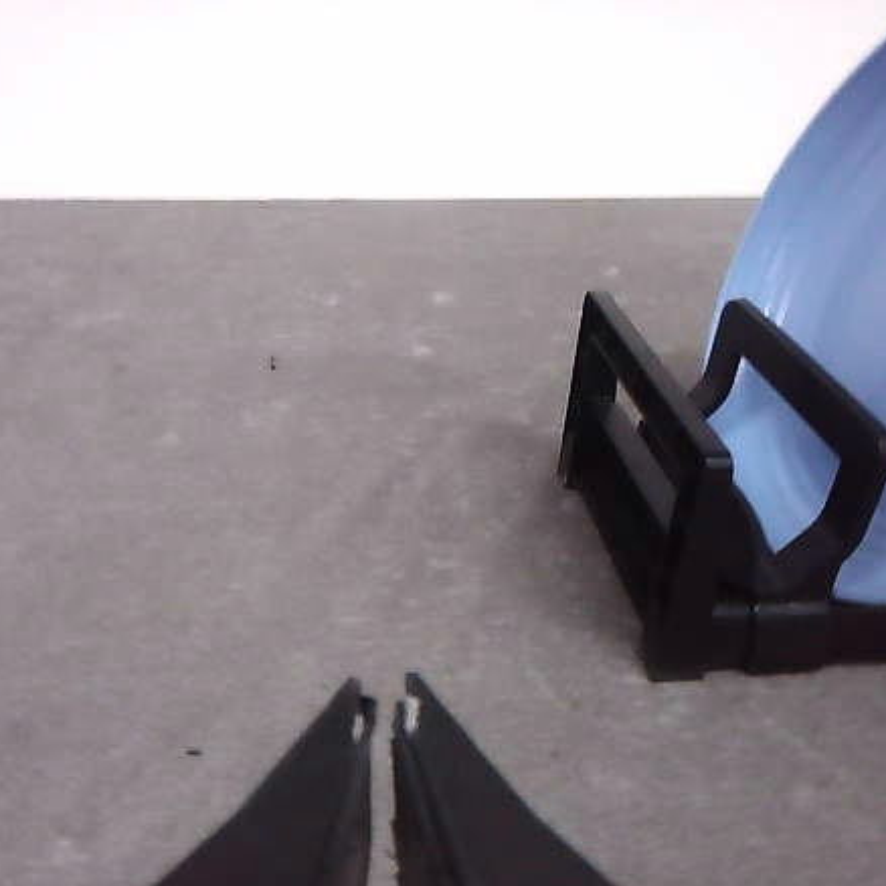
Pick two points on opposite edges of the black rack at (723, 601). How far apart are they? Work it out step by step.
Real size ≈ 12.2 cm
Edges: (767, 319), (789, 671)
Apparent size = √((789 - 767)² + (671 - 319)²) = 353 px
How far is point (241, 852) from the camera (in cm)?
8.0
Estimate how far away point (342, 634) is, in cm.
30.1
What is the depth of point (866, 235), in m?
0.335
